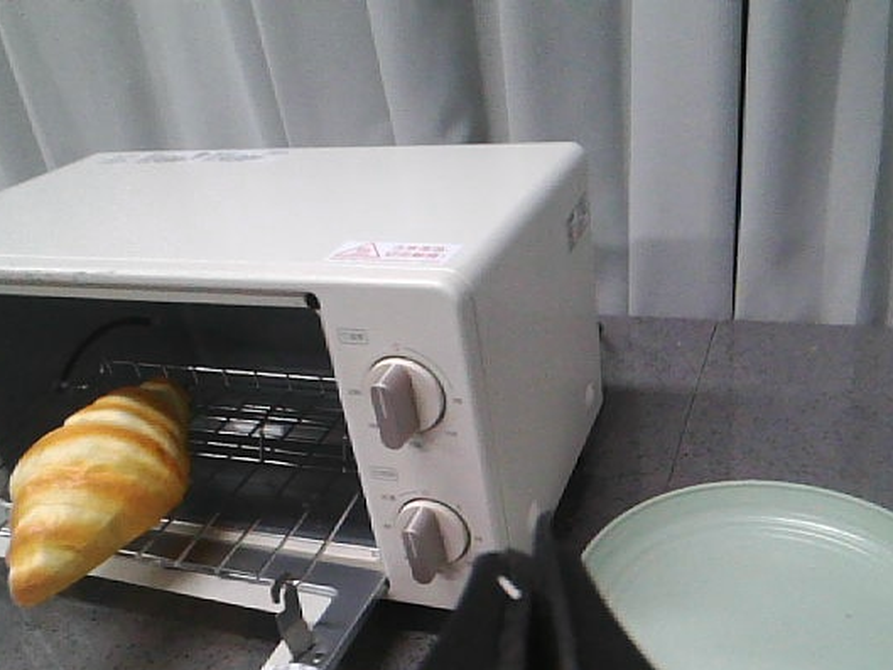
**How far should the jaws open to grab the bread at (100, 480)?**
My estimate is 7 cm.

**How distant is the plate at (816, 625) from the bread at (100, 480)?**
About 35 cm, straight-line.

**The bread at (100, 480) length?**
11 cm end to end.

**I'd like the distance from the camera to the bread at (100, 480).**
That's 39 cm.

